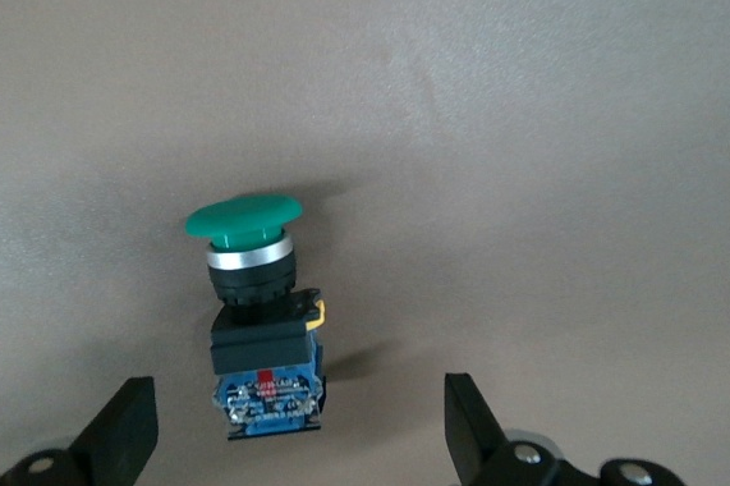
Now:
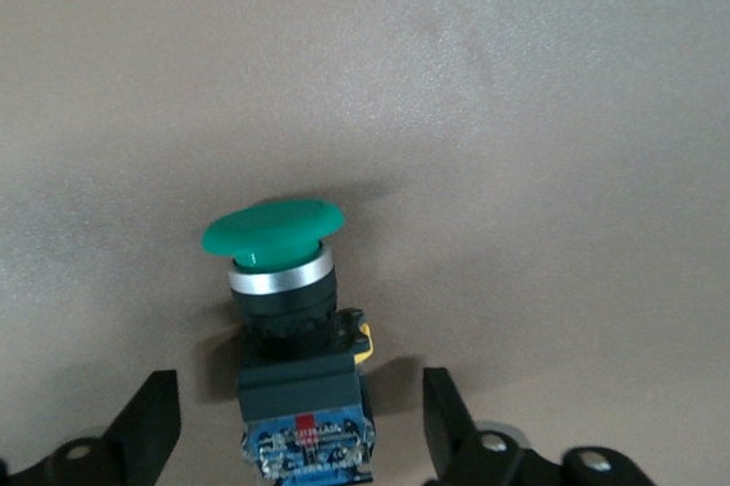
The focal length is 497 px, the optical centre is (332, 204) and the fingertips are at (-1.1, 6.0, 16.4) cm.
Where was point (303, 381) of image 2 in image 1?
[264, 342]
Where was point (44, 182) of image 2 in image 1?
[58, 174]
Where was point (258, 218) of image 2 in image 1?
[232, 207]
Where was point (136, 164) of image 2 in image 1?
[134, 162]
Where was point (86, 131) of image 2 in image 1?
[95, 133]
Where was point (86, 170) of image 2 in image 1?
[93, 166]
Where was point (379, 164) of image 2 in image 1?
[337, 167]
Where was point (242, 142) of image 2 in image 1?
[223, 146]
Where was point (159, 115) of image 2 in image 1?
[154, 122]
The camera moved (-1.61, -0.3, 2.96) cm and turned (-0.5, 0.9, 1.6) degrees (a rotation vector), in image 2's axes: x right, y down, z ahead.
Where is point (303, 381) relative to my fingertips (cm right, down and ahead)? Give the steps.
Same point in image 1: (264, 342)
Lens distortion: small
With the camera's turn undone = (264, 342) rotated by (0.5, -0.9, -1.6) degrees = (260, 340)
Shift in x = 260 - 303 = -43 px
Pixels from centre = 260 - 332 = -72 px
Depth = (focal length * move right - pixels from centre * move ahead) / shift = (497 * (-1.61) - (-72) * 2.96) / (-43) = (-800.17 - (-213.12)) / (-43) = -587.05 / (-43) = 13.7 cm
Right of the camera = (x - centre x) * depth / focal length = (303 - 332) * 13.7 / 497 = -0.8 cm
Down from the camera = (y - centre y) * depth / focal length = (381 - 204) * 13.7 / 497 = 4.9 cm
Offset = (right, down, depth) - fingertips = (-0.8, 4.9, 13.7) - (-1.1, 6.0, 16.4) = (0.3, -1.1, -2.7) cm
Would the fingertips close on that exact spot? maybe
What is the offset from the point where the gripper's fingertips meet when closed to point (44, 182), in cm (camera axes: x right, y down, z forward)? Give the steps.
Same point in image 1: (58, 174)
Lens distortion: small
With the camera's turn undone = (58, 174) rotated by (0.5, -0.9, -1.6) degrees = (47, 177)
Shift in y = 177 - 182 = -5 px, too small to triangulate
Depth by eye ~ 15.3 cm
Right of the camera = (x - centre x) * depth / focal length = (44 - 332) * 15.3 / 497 = -8.9 cm
Down from the camera = (y - centre y) * depth / focal length = (182 - 204) * 15.3 / 497 = -0.7 cm
Offset = (right, down, depth) - fingertips = (-8.9, -0.7, 15.3) - (-1.1, 6.0, 16.4) = (-7.8, -6.7, -1.1) cm
Would the fingertips close on that exact spot? no
